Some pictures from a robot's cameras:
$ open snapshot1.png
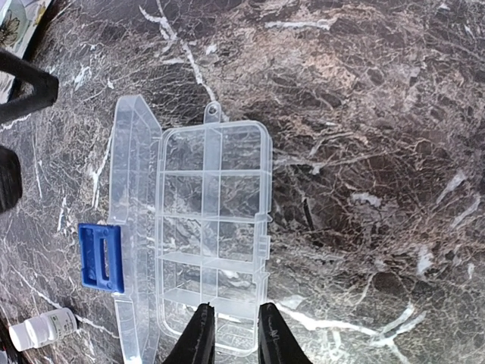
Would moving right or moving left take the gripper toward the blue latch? left
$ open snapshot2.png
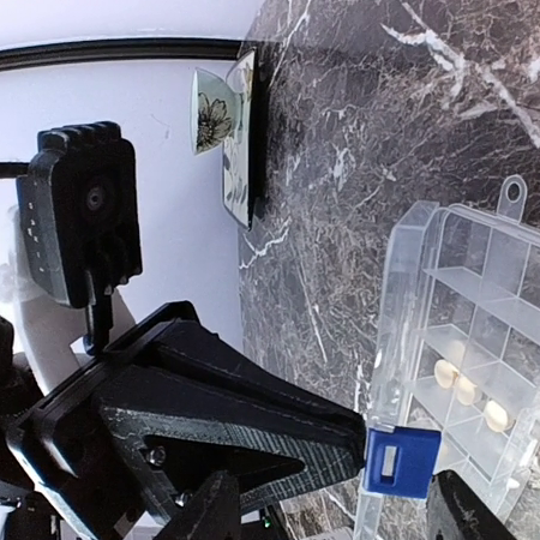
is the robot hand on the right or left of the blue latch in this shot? left
